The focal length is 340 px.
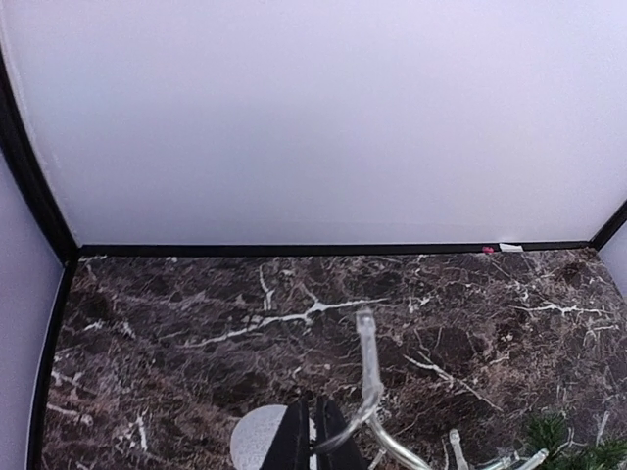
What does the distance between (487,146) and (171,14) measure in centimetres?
43.4

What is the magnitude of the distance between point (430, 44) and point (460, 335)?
1.269 ft

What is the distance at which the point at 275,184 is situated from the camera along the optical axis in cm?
43.5

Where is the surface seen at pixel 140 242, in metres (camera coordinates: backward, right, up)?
(-0.480, -0.255, -0.009)

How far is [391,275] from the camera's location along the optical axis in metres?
0.494

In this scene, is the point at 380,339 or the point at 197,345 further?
the point at 380,339

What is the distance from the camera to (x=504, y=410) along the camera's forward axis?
36.3cm

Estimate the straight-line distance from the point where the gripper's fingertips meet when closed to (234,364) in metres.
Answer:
0.310

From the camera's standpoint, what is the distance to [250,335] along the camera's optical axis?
402mm

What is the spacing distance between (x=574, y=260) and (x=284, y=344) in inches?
26.27

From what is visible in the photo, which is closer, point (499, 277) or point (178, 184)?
point (178, 184)

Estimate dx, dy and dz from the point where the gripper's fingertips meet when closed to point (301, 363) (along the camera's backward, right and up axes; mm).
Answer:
(-294, -7, -100)

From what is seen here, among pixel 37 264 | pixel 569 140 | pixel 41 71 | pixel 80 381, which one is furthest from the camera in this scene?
pixel 569 140

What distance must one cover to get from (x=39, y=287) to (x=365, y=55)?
522 mm

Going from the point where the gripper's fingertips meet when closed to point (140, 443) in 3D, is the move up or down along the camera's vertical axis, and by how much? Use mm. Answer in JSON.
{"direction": "down", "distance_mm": 172}

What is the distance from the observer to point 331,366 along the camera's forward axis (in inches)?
15.29

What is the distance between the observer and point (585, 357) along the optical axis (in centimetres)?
42.7

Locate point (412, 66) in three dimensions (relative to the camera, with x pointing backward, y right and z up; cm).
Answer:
(-32.9, 12.0, 19.0)

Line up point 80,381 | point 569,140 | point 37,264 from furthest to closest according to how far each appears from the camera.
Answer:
point 569,140 → point 37,264 → point 80,381

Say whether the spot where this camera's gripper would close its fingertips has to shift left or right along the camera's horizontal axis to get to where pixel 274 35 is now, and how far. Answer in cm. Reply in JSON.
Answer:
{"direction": "left", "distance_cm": 3.2}

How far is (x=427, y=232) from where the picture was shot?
21.79 inches

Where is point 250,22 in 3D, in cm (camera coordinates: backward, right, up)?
(-27.6, -5.3, 20.6)

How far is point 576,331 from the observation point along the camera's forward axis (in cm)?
46.3

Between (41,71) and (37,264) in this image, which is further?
(37,264)

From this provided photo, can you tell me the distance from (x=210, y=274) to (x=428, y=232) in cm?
36.4

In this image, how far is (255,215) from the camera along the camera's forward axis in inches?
18.56

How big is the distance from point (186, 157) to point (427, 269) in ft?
1.287
